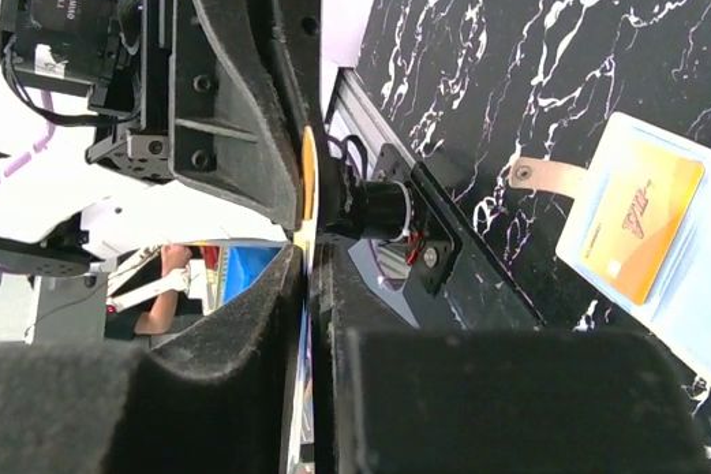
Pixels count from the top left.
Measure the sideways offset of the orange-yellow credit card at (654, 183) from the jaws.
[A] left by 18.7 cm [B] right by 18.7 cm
[B]
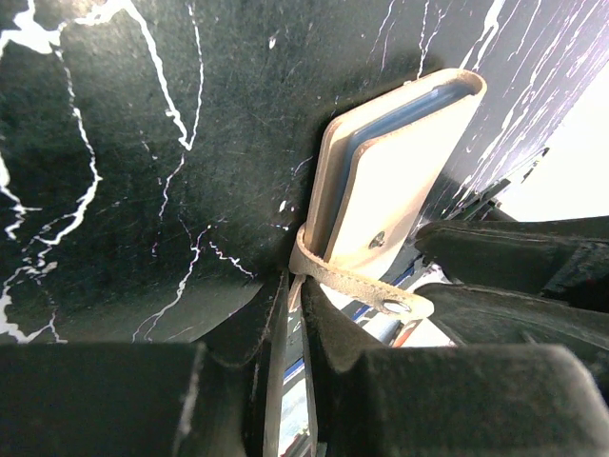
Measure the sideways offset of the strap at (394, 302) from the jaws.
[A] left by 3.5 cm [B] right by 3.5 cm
[B]
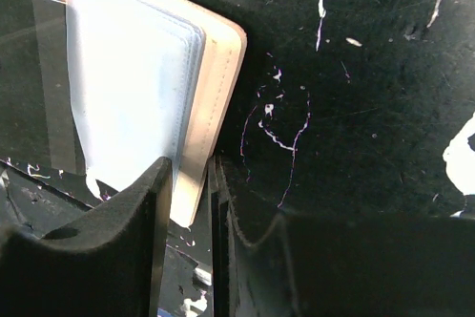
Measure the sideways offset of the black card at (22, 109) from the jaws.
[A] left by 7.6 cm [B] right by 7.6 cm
[A]
